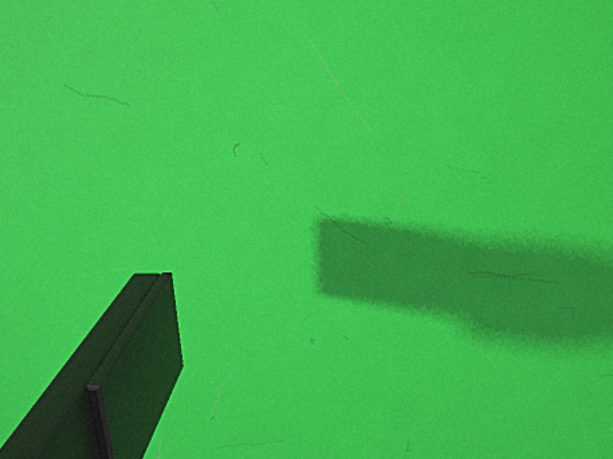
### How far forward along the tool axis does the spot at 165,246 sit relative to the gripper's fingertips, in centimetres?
4.1 centimetres

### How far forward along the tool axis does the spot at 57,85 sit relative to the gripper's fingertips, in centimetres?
4.2 centimetres

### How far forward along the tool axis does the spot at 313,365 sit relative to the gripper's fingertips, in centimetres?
4.0 centimetres

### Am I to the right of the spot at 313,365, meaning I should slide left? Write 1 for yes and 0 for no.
1

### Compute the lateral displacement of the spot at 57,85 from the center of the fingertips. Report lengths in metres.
0.083 metres left

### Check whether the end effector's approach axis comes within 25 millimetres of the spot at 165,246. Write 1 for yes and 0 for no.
0

